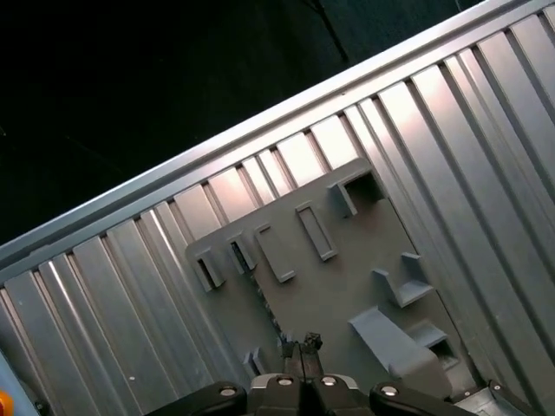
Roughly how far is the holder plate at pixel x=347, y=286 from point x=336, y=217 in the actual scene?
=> 70 millimetres
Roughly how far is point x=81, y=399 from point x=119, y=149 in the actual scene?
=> 996 millimetres
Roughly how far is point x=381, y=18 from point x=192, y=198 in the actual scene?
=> 1182 millimetres
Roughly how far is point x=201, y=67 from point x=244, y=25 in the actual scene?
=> 213 millimetres
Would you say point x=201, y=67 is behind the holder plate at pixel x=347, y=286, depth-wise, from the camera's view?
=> Yes
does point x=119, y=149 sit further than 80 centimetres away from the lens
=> Yes
